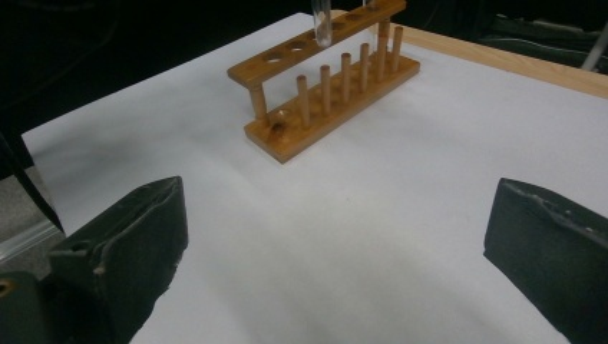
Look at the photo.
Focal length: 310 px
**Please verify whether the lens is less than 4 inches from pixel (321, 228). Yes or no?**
no

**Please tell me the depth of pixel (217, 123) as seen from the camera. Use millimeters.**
roughly 381 millimeters

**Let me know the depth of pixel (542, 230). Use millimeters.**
roughly 68 millimeters

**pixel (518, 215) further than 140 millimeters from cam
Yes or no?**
no

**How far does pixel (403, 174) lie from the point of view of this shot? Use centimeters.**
roughly 29.4 centimeters

